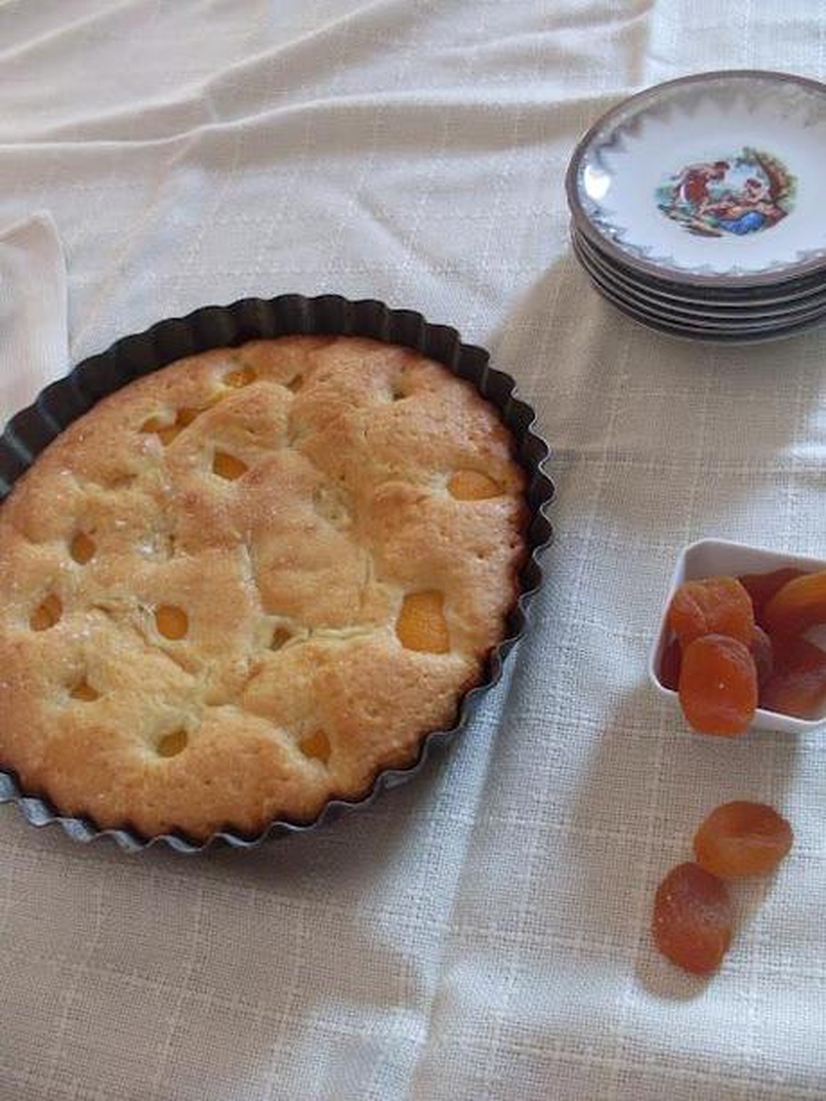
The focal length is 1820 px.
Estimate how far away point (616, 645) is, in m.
0.762
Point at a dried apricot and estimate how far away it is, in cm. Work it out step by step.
Pixel: (692, 918)
Edge pixels: (686, 864), (699, 974)
Apparent size = √((699 - 686)² + (974 - 864)²) = 111 px
Actual size ≈ 4.1 cm
Distance = focal length × actual size / apparent size = 1820 × 4.1 / 111 = 67.2 cm
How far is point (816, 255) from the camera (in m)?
0.813
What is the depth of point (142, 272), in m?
0.994
